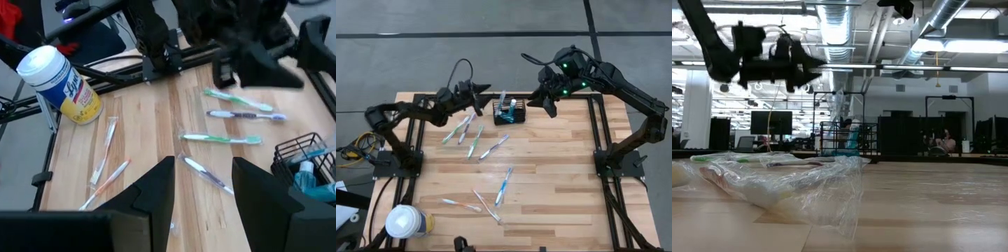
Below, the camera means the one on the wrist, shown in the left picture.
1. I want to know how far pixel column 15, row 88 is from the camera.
About 100 inches.
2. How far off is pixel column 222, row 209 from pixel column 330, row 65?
About 12 inches.
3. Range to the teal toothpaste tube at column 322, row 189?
About 13 inches.
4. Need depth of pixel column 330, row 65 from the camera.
About 11 inches.
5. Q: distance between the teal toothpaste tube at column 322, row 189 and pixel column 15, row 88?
About 116 inches.
